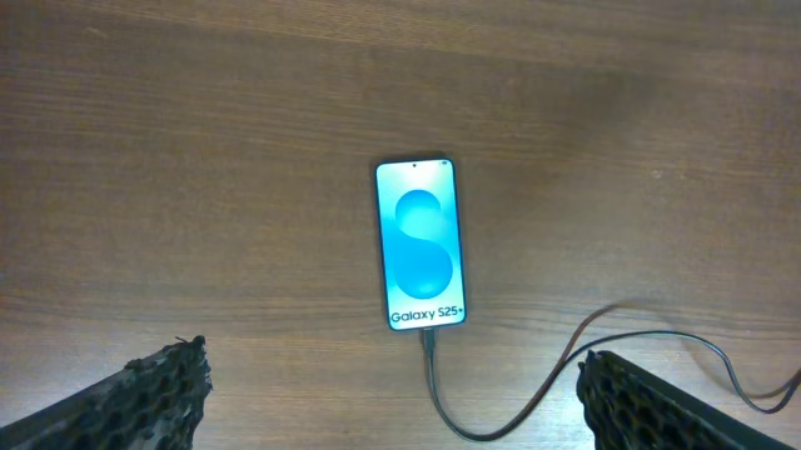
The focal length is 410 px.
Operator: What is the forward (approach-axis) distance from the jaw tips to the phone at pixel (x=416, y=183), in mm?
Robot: 289 mm
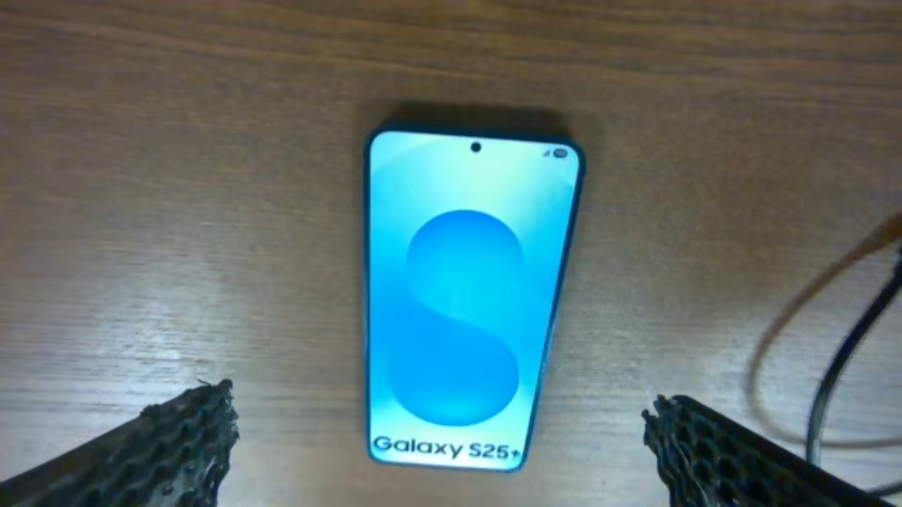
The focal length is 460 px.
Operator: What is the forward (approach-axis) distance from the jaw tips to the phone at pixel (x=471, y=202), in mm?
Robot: 86 mm
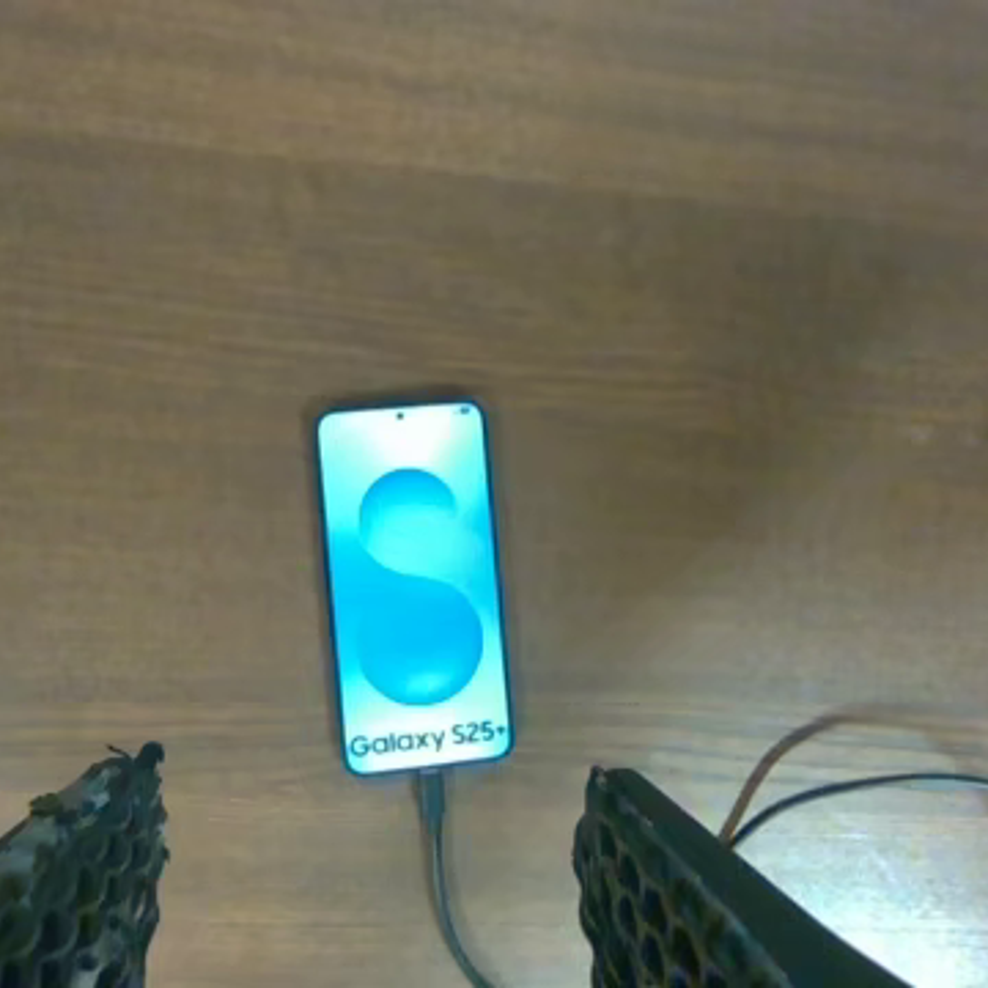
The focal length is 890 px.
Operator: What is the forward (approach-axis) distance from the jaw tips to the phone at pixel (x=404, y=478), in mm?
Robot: 281 mm
